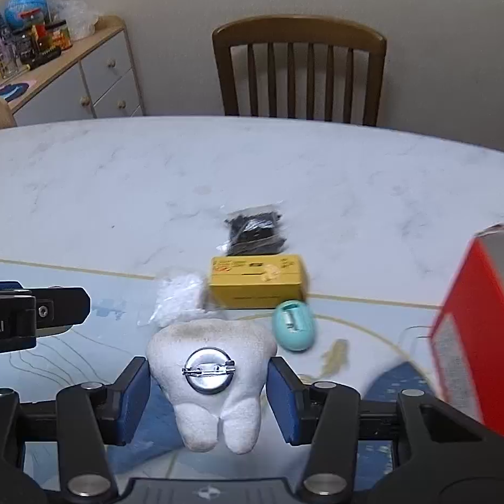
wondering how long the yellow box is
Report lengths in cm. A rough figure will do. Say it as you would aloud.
Seven centimetres.

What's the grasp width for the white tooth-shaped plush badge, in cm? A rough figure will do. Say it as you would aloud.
Four centimetres.

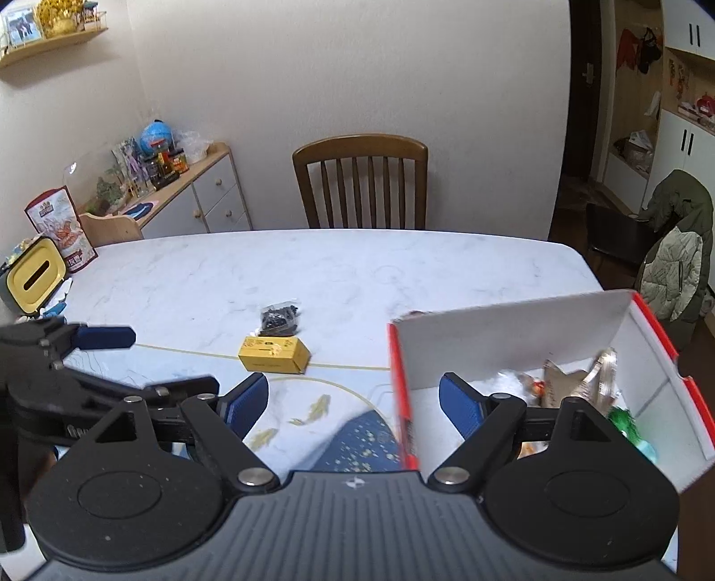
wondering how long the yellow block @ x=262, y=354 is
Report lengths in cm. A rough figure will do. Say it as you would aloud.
Eight centimetres.

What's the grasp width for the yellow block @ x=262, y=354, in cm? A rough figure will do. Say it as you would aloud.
Four centimetres.

